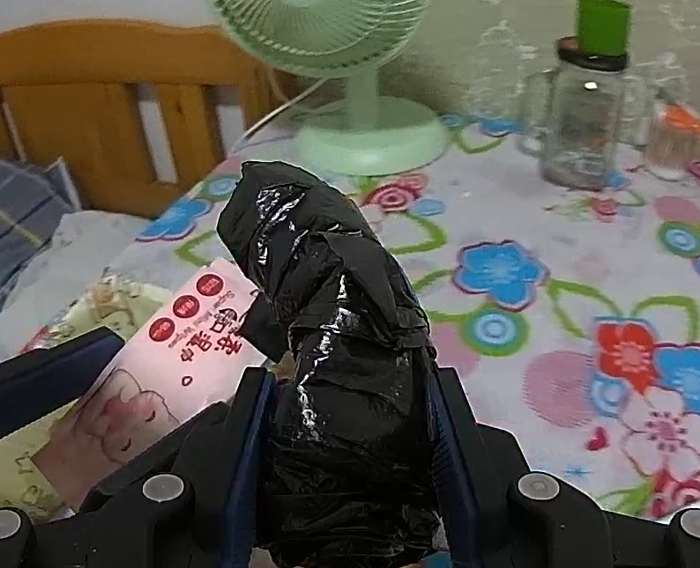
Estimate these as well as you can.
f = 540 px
Prompt: how far is it the floral-clothed table seen at x=662, y=350 to the spot at pixel x=449, y=188
Reply in plain English.
Response: It's about 25.6 centimeters.

Prompt: Can you see whether the spot at pixel x=187, y=453 or the floral-clothed table seen at x=662, y=350 is farther from the camera? Reply in plain English.
Response: The floral-clothed table seen at x=662, y=350 is the more distant one.

Prompt: How do the spot at pixel x=55, y=387 and the spot at pixel x=13, y=130 compare, which is closer to the camera? Reply in plain English.
Response: The spot at pixel x=55, y=387 is closer to the camera.

Prompt: From where the camera sits, does the spot at pixel x=225, y=328 lie nearer than the spot at pixel x=204, y=87? Yes or no?
Response: yes

Prompt: How far does the camera sit from the spot at pixel x=380, y=311? Reply in plain English.
Response: It's about 10.5 centimeters away.

